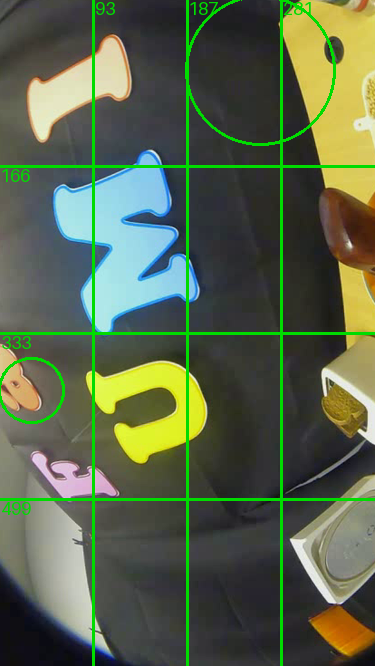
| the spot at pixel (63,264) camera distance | 59.1 centimeters. |
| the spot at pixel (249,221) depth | 58.0 centimeters. |
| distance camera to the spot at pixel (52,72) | 39.5 centimeters. |
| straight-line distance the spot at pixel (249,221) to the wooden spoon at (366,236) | 55.6 centimeters. |
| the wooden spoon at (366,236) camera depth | 7.3 centimeters. |
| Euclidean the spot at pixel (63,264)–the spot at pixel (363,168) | 71.9 centimeters. |
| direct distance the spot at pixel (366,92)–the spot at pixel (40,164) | 74.6 centimeters. |
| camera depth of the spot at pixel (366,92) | 24.3 centimeters. |
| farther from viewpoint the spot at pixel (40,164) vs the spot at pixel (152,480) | The spot at pixel (152,480). |
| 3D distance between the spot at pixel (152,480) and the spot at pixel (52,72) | 113.7 centimeters. |
